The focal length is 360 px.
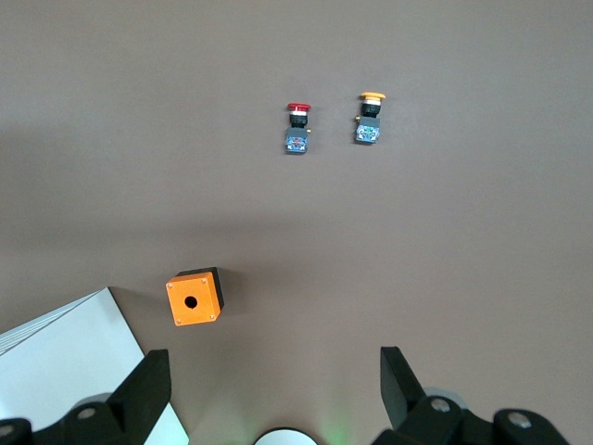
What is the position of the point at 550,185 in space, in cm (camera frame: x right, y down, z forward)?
(43.2, -6.5, 60.8)

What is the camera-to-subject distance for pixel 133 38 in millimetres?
585

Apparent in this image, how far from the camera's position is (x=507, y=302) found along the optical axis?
0.649 m

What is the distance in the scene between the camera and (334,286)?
0.654m

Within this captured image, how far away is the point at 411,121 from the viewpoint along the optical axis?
0.596 meters

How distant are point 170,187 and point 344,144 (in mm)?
312

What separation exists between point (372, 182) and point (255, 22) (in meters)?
0.323

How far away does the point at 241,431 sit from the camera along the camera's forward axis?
0.717m

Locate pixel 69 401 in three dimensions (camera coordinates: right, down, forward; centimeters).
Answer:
(-31.4, 24.5, 48.8)

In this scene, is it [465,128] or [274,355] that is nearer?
[465,128]

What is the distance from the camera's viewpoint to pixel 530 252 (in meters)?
0.630

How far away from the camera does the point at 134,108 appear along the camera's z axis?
23.88 inches

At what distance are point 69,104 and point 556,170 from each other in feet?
2.746

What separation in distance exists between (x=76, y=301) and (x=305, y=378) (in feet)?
1.503

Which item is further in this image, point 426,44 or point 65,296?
point 65,296

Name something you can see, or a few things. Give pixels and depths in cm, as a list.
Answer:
- cabinet [56,362]: 49.3 cm

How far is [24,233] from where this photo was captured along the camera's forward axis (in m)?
0.652

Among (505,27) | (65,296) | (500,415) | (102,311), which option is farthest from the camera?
(65,296)
